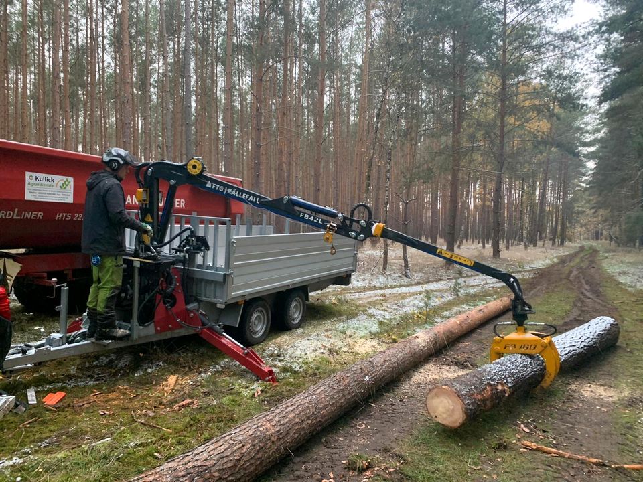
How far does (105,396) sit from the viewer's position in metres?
4.25

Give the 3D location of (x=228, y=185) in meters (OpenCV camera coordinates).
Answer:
(-1.11, -0.66, 5.01)

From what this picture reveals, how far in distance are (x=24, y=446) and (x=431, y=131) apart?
695 inches

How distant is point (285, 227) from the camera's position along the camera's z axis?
25.7 ft

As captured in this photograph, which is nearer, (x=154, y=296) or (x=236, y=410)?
(x=236, y=410)

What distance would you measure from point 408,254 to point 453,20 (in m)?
10.7

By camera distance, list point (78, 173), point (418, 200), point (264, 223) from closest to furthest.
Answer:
point (78, 173) → point (264, 223) → point (418, 200)

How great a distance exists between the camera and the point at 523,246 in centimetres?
3738

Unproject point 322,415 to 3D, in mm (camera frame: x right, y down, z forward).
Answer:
(9, 1542, 3725)

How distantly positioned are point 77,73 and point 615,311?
22.3 m

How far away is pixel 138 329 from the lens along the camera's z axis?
466 centimetres

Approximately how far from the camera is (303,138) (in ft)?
93.2

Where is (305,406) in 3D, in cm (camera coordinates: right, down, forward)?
(-14, 144, 369)

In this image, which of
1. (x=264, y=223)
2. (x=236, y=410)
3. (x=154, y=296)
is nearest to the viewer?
(x=236, y=410)

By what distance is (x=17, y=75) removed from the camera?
21.0m

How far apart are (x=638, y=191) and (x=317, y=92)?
20.7 metres

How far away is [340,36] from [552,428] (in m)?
22.4

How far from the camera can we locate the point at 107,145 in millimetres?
21672

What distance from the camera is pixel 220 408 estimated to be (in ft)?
13.3

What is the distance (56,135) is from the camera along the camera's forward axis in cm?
1274

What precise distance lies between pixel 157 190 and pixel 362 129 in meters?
16.9

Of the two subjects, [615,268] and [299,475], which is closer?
[299,475]

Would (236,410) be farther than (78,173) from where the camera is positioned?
No
